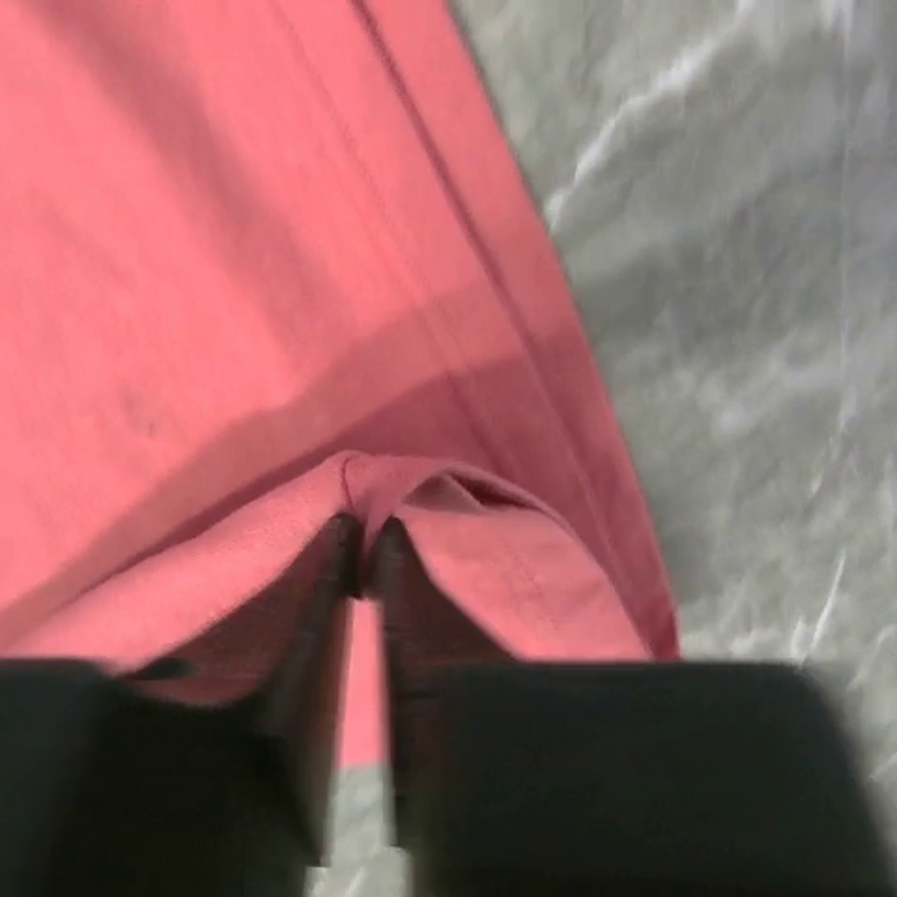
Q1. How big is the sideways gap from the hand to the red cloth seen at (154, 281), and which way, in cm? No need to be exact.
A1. The left-right offset of the red cloth seen at (154, 281) with respect to the end effector is 5 centimetres to the left.

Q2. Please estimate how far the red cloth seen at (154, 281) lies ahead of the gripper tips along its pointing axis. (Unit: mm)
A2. The forward distance from the fingertips along the gripper's pointing direction to the red cloth seen at (154, 281) is 65 millimetres.

